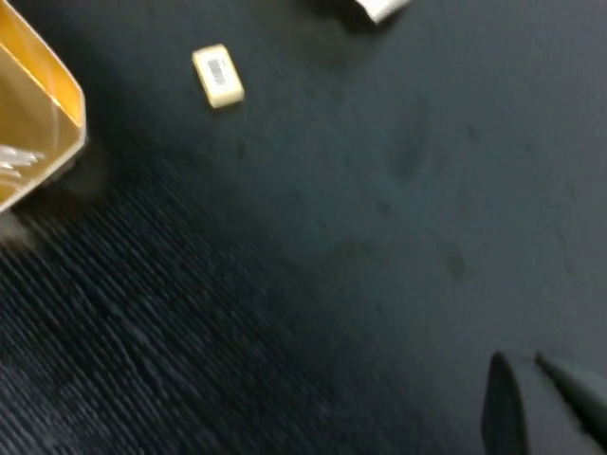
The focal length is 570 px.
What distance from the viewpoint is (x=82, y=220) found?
355 mm

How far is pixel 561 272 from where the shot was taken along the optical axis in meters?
0.431

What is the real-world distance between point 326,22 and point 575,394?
388 millimetres

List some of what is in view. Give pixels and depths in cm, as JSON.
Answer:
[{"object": "eraser", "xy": [219, 77], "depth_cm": 39.5}]

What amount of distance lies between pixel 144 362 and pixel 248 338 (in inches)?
2.51

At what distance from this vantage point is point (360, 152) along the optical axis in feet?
1.359

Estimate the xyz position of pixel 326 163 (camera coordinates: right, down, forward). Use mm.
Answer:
(18, -54, 405)

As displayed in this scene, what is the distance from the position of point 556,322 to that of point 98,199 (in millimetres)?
327

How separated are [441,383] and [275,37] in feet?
0.888

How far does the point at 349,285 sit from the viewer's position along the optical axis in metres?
0.388

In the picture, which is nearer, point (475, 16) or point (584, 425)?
point (584, 425)

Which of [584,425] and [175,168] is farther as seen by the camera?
[175,168]

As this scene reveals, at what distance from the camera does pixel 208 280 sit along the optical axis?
36.5 centimetres

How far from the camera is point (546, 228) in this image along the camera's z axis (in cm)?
43.7

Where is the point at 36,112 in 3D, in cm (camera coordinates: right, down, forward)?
(-16.5, -7.9, 36.0)

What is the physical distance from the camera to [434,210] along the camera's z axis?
1.370 ft

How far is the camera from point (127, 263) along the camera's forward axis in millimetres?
355

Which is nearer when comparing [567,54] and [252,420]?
[252,420]
